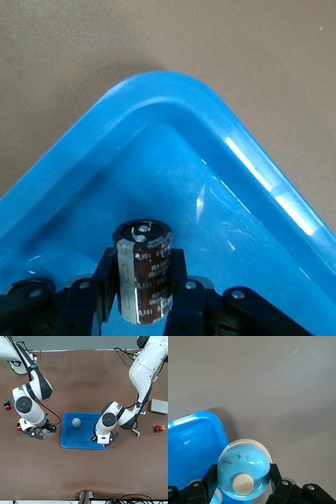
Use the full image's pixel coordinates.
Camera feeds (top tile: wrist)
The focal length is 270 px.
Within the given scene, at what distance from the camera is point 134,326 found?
174mm

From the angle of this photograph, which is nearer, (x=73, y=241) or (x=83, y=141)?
(x=83, y=141)

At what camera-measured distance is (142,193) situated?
15.5 centimetres

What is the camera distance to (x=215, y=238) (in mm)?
165

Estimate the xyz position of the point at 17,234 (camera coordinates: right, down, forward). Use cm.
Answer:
(-7.8, 3.5, 13.8)

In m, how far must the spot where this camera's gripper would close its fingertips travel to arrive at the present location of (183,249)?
0.028

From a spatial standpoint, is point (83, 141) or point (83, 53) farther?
point (83, 53)

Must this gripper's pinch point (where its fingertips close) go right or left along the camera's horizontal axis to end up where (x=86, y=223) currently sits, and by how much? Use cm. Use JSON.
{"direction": "left", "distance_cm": 3.3}

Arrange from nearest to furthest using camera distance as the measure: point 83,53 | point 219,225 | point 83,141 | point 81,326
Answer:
point 81,326 → point 83,141 → point 83,53 → point 219,225

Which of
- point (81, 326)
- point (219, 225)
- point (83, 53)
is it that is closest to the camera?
point (81, 326)

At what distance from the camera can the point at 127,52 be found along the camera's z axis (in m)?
0.142

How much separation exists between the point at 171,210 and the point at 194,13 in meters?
0.107

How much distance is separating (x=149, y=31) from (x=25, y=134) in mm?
86

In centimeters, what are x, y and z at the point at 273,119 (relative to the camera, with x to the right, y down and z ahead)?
(6.0, -2.8, 15.5)

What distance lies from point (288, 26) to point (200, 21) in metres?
0.047

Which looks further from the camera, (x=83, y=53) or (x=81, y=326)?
(x=83, y=53)

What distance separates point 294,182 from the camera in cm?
16.4

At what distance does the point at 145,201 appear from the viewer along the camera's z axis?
0.514 ft

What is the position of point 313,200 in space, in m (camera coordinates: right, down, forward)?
(0.090, 0.020, 0.168)

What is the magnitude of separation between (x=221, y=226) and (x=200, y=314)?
3.01 inches

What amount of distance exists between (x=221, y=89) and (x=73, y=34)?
0.272 feet

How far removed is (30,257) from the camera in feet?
0.520

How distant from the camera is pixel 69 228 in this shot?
0.512 feet

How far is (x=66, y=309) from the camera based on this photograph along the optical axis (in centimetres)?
9.5

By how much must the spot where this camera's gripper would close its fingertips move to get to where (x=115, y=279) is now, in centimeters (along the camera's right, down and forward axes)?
(-1.3, -0.4, -2.0)
